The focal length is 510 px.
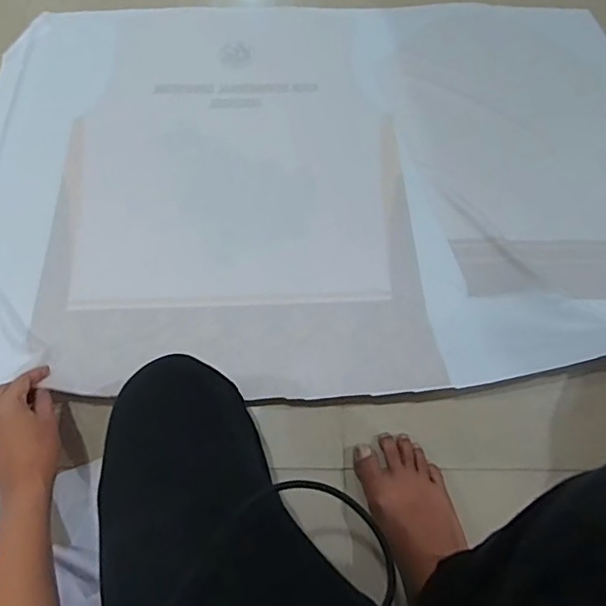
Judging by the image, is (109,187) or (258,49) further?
(258,49)

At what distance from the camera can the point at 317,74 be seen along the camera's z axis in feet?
2.894

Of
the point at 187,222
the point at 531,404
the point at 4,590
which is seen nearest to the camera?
the point at 4,590

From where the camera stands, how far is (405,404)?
0.708m

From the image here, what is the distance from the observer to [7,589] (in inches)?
17.94

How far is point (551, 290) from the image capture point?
2.562 feet

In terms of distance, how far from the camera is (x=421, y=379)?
0.700 metres

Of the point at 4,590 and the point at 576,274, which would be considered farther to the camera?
the point at 576,274

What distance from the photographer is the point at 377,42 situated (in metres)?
0.862

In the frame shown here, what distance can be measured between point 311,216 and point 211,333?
0.248m

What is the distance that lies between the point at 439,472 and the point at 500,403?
0.412ft

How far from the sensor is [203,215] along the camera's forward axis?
0.807 metres

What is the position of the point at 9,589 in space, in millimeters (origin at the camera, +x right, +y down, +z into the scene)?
(-237, 223, 455)

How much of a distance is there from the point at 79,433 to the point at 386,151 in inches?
23.92

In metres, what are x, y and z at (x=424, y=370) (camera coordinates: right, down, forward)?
(0.161, 0.082, 0.708)

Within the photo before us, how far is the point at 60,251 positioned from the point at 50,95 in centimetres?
29.3

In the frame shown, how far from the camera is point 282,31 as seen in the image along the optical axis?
0.876m

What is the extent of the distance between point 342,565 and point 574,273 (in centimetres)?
52.2

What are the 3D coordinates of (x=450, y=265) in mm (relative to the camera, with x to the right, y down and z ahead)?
(225, -64, 788)

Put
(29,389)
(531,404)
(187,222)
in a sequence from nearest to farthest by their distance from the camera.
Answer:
(29,389)
(531,404)
(187,222)

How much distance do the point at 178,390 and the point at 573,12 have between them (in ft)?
2.989

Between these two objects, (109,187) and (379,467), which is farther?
(109,187)

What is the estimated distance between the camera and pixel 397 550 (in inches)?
24.95
